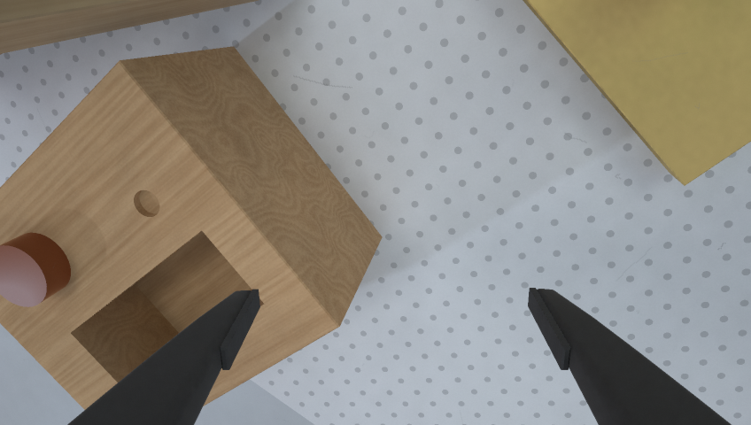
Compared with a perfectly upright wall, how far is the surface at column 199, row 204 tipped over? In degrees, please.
90°.
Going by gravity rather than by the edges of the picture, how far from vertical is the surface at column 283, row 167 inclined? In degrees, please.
0°.
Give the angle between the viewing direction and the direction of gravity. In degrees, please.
24°.
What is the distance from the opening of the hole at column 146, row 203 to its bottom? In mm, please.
3 mm.
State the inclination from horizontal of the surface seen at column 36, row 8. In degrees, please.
65°.
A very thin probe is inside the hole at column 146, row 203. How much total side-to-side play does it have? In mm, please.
10 mm.
